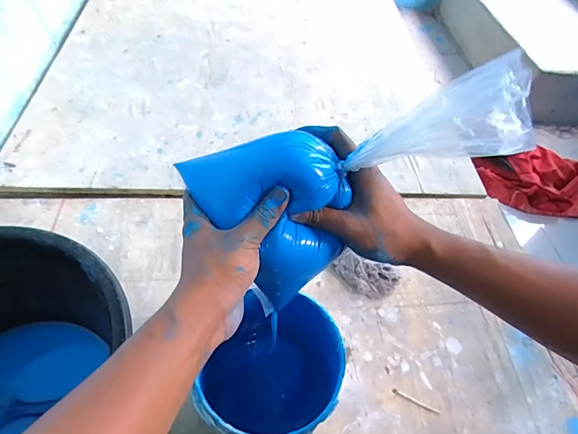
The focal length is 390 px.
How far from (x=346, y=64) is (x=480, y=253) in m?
0.934

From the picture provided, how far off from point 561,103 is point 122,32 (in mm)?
1274

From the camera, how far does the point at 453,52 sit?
55.90 inches

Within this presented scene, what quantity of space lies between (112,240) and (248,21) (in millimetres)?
839

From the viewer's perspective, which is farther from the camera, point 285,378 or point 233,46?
point 233,46

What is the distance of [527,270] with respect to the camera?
31.8 centimetres

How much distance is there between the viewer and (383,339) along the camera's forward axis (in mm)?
668

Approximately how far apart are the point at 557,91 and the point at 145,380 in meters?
1.295

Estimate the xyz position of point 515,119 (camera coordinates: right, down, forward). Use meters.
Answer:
(0.168, -0.072, 0.292)

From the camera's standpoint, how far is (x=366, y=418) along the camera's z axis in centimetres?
59.3

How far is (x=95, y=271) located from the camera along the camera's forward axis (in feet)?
1.423

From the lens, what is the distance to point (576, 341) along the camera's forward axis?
0.312m

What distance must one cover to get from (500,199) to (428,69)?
53.6 cm

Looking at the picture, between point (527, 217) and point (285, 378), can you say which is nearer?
point (285, 378)

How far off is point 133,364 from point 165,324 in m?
0.033

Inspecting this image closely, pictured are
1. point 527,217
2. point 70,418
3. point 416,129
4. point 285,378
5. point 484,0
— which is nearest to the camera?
point 70,418

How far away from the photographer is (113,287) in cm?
42.2

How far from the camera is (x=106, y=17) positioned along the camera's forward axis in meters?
1.171

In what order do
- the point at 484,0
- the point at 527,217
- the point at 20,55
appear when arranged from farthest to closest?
the point at 484,0 > the point at 527,217 > the point at 20,55

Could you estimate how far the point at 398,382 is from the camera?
627 millimetres

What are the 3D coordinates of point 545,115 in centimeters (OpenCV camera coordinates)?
(75.8, -30.0, 115.9)

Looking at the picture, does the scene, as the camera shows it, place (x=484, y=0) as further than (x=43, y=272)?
Yes

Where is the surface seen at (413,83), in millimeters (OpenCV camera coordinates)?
(361, -386, 1132)
